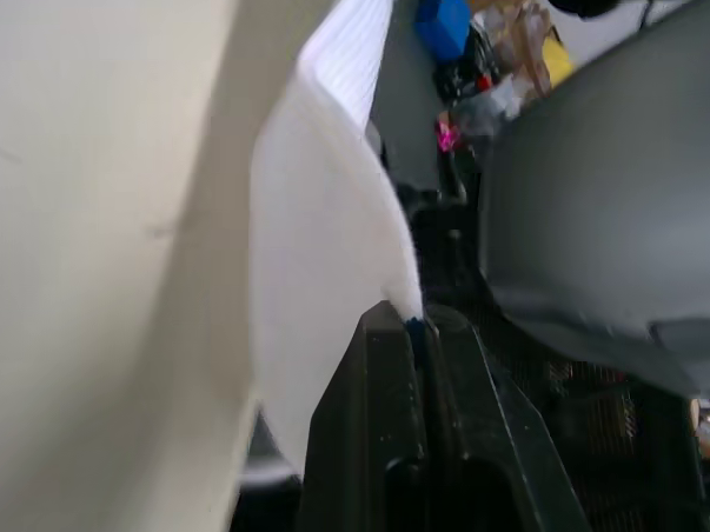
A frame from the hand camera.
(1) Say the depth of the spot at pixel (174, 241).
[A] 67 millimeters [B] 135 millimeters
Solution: B
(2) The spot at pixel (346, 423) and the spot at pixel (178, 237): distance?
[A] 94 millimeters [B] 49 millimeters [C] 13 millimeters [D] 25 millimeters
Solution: A
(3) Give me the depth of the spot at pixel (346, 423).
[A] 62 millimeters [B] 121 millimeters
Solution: A
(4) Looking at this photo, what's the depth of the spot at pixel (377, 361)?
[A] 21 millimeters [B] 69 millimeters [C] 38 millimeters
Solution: B
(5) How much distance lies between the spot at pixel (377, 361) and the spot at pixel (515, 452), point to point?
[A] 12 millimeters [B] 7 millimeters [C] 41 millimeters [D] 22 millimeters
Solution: D
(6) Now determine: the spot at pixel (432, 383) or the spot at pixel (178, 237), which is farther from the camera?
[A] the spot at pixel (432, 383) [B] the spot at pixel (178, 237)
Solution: B
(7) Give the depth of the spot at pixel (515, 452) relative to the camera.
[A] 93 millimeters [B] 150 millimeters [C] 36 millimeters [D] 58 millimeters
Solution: D
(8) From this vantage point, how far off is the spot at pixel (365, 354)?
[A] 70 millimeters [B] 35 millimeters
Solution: A
